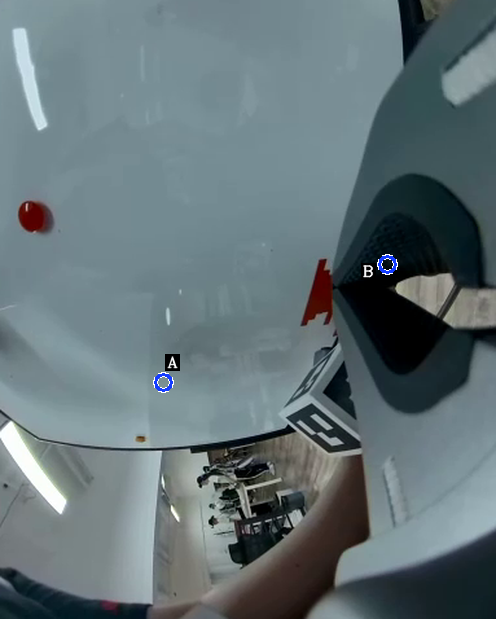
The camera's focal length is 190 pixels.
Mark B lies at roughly eighty-two millimetres from the camera.
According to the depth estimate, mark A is two hundred ninety-eight millimetres from the camera.
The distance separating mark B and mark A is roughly three hundred twenty-nine millimetres.
